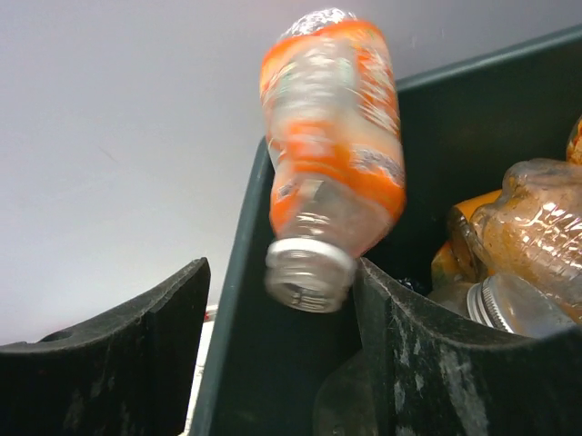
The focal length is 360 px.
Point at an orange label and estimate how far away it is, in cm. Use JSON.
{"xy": [344, 140], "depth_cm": 16.3}
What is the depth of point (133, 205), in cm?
42.2
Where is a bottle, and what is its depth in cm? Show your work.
Position in the image: (328, 94)
Opposite edges: (273, 161), (402, 158)
Apparent size = sqrt((402 - 273)**2 + (161 - 158)**2) = 129 px
Actual size ~ 6.4 cm
Depth = focal length * actual size / apparent size = 360 * 6.4 / 129 = 17.9 cm
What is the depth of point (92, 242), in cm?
48.0
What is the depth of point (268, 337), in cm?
18.3
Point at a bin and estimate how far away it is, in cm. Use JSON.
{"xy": [484, 113], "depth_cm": 21.3}
